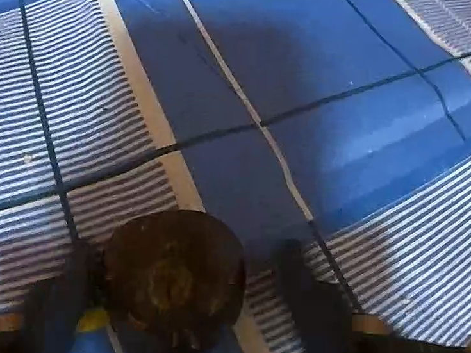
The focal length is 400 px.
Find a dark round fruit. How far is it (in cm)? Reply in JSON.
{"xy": [175, 284], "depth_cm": 10.0}
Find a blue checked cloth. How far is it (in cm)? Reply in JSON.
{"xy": [317, 93], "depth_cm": 16.1}
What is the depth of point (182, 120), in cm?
14.8
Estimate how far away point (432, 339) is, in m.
0.108
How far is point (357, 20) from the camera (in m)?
0.191
